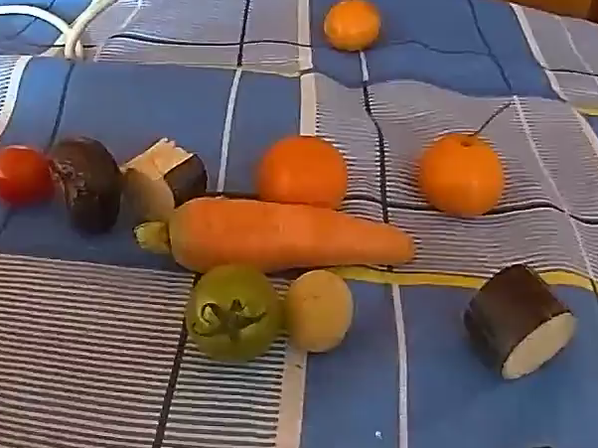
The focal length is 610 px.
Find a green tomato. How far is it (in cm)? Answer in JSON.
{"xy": [234, 313], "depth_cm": 19.3}
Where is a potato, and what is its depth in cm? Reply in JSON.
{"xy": [319, 310], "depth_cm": 20.8}
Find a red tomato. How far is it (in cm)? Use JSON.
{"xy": [21, 174], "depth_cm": 25.8}
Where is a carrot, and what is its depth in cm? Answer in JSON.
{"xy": [287, 235], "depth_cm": 22.8}
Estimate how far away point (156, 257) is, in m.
0.25
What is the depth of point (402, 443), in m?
0.19
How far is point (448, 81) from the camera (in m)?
0.34
